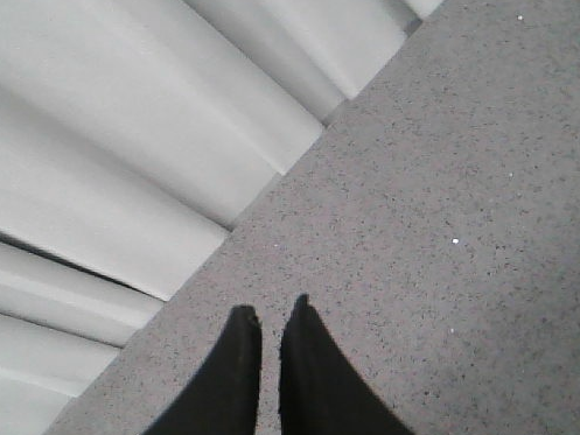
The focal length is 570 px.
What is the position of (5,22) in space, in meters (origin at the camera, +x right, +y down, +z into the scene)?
(-0.215, -0.147, 0.424)

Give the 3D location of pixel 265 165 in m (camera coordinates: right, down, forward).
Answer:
(-0.026, -0.056, 0.607)

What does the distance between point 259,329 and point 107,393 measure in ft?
1.924

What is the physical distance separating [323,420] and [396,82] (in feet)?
1.829

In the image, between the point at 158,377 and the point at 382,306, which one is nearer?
the point at 382,306

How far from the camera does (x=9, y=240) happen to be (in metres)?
0.510

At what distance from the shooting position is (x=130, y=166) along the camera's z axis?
1.811ft

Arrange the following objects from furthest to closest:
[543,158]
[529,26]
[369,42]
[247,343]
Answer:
[369,42] > [529,26] > [543,158] > [247,343]

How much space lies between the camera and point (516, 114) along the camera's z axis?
1.671 feet

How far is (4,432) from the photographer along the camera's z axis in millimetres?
620

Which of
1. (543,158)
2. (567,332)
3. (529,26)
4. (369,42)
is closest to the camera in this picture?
(567,332)

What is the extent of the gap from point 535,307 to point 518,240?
5.4 cm

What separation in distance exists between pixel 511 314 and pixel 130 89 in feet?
1.187

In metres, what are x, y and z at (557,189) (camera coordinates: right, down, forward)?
(0.211, -0.023, 0.464)

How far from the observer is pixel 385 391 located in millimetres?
471

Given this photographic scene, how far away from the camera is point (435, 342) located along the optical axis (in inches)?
18.32

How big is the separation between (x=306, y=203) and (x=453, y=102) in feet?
0.571

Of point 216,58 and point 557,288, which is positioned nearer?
point 557,288

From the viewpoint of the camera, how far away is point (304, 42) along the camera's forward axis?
21.34 inches

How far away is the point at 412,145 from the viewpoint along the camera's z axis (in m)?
0.553

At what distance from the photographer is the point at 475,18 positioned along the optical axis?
57.7 cm

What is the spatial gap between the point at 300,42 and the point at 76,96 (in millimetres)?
212

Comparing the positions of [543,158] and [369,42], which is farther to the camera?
[369,42]
